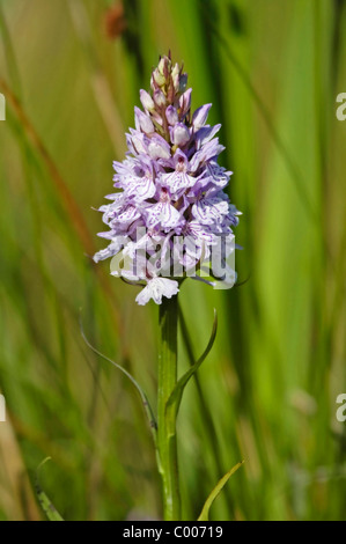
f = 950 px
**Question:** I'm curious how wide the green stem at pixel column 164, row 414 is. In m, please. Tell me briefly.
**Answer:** Around 0.004 m across.

